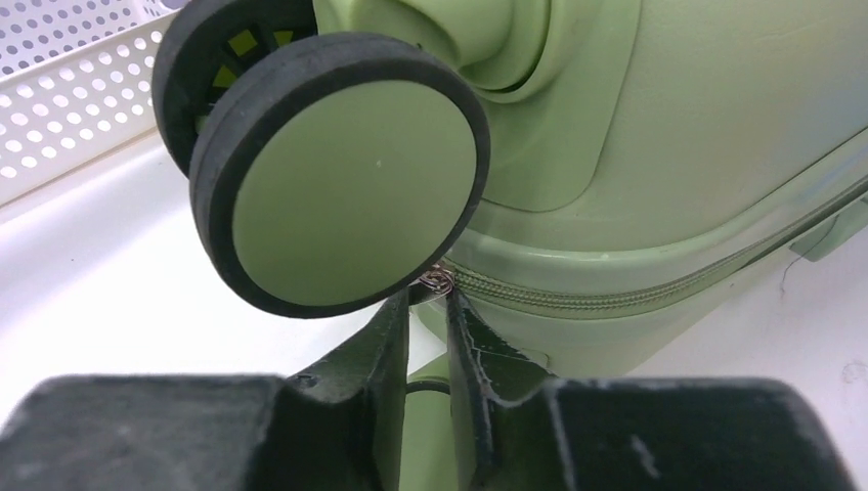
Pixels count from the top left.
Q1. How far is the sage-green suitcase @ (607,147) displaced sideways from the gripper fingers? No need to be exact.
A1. right: 4 cm

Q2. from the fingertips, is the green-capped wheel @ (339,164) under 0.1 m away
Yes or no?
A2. yes

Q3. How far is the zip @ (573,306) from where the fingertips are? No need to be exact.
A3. roughly 5 cm

